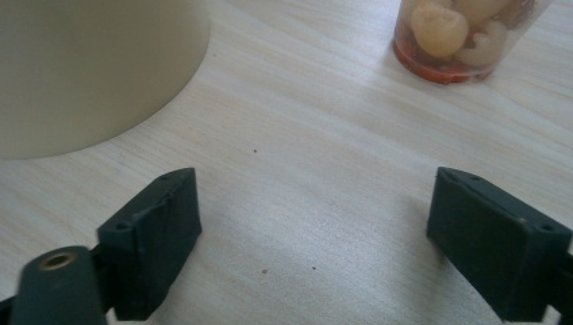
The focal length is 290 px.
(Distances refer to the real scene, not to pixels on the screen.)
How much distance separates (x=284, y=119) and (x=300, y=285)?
7.0 centimetres

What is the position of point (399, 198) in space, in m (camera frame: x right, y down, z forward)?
(0.045, 0.014, 0.116)

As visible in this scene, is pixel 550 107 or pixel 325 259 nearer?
pixel 325 259

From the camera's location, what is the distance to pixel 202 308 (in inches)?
3.90

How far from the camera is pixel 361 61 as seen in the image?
0.490 feet

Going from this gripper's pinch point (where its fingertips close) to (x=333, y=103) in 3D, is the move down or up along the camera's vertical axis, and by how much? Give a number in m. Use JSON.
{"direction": "up", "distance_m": 0.036}

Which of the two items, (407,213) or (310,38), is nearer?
(407,213)

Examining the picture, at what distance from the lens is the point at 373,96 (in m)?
0.139

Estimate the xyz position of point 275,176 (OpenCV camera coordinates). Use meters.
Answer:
(-0.004, 0.005, 0.120)

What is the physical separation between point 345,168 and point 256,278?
0.055 meters

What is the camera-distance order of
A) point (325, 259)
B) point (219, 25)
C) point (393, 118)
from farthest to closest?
point (219, 25)
point (393, 118)
point (325, 259)

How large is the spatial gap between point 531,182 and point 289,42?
0.417 ft

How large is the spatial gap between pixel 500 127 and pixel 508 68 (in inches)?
1.52

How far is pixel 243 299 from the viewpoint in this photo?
0.329 feet

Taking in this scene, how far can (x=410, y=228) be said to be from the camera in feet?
0.364

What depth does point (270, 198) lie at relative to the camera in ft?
0.382

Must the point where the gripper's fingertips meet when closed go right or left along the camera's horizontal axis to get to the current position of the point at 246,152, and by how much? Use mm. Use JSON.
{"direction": "left", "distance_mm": 26}

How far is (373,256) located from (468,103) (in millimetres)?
88

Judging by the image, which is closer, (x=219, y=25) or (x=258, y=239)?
(x=258, y=239)

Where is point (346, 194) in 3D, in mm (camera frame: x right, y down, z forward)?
(24, 12, 117)

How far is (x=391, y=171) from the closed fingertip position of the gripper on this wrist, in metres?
0.036

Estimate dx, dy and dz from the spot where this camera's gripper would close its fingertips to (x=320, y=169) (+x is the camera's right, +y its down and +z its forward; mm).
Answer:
(6, -6, 9)

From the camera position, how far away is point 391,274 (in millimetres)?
104

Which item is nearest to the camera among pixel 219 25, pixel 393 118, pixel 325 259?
pixel 325 259

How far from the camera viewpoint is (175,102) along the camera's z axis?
0.453 feet

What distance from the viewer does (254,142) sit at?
0.128 metres

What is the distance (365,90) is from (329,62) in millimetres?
24
